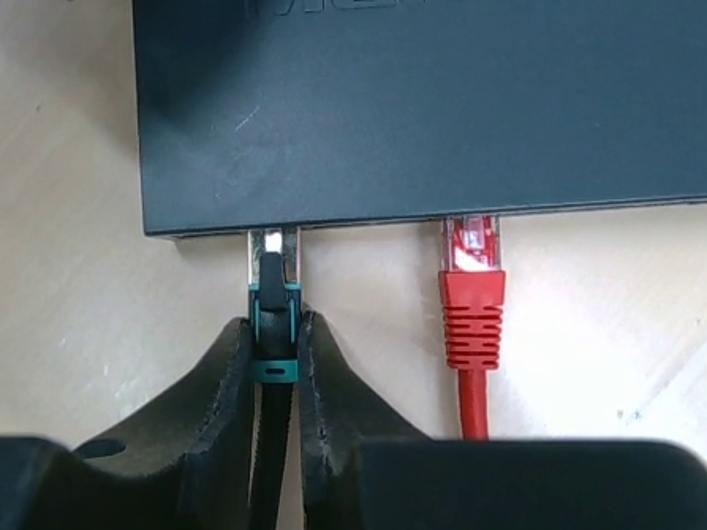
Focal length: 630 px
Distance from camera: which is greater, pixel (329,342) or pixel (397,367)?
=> pixel (397,367)
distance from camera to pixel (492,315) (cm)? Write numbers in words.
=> thirteen centimetres
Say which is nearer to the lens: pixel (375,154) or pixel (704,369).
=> pixel (375,154)
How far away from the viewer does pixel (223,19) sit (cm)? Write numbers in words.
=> twelve centimetres
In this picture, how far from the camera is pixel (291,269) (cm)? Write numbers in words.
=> thirteen centimetres
